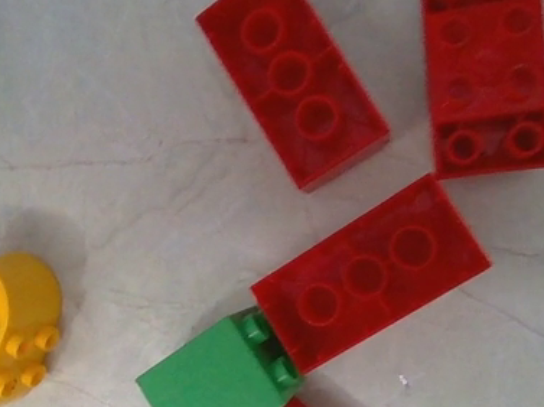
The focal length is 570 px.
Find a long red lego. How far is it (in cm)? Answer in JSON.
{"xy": [292, 75], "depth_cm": 17.2}
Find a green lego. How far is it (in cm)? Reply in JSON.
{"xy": [231, 375], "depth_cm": 17.0}
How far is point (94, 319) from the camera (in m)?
0.217
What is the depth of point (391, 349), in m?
0.188
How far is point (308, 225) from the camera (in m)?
0.193
